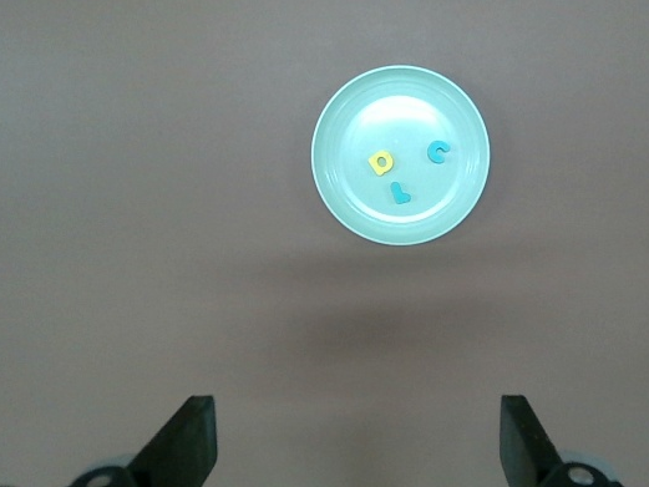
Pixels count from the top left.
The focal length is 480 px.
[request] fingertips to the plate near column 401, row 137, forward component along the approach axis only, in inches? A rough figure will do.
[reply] Looks like 16 in.
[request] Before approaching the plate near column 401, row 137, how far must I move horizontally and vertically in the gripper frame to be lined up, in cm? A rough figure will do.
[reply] Go 2 cm to the right and 13 cm up.
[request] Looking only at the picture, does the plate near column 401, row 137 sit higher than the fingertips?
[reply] Yes.
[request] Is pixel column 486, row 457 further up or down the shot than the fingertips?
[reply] Pixel column 486, row 457 is further down in the shot.
